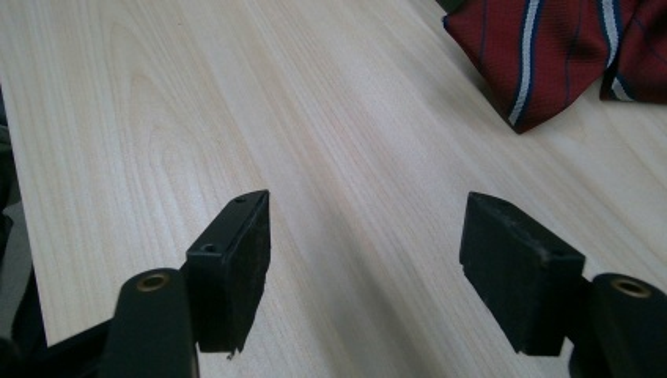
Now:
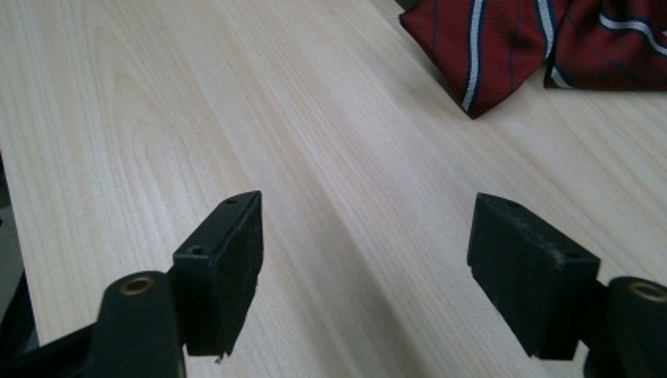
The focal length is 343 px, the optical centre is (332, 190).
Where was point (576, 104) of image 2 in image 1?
[637, 120]
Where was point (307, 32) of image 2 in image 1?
[336, 31]
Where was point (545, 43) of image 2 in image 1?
[607, 51]
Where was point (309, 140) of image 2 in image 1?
[337, 153]
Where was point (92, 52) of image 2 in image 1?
[107, 50]
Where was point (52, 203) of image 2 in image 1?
[65, 213]
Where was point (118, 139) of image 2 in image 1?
[134, 145]
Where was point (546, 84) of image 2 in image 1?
[603, 96]
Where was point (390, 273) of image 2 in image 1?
[425, 305]
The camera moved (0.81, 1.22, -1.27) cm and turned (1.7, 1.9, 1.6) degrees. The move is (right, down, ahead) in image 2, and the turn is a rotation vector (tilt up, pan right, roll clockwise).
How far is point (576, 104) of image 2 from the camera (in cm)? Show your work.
In image 1: (637, 120)
Lens distortion: small
With the camera's turn undone = (637, 120) rotated by (-1.7, -1.9, -1.6) degrees = (614, 124)
Shift in x = 614 - 576 = 38 px
Pixels from centre = 614 - 332 = 282 px
Depth = (focal length * move right - pixels from centre * move ahead) / shift = (343 * 0.81 - 282 * (-1.27)) / 38 = (277.83 - (-358.14)) / 38 = 635.97 / 38 = 16.7 cm
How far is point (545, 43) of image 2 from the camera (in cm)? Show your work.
In image 1: (607, 51)
Lens distortion: small
With the camera's turn undone = (607, 51) rotated by (-1.7, -1.9, -1.6) degrees = (582, 59)
Shift in x = 582 - 545 = 37 px
Pixels from centre = 582 - 332 = 250 px
Depth = (focal length * move right - pixels from centre * move ahead) / shift = (343 * 0.81 - 250 * (-1.27)) / 37 = (277.83 - (-317.5)) / 37 = 595.33 / 37 = 16.1 cm
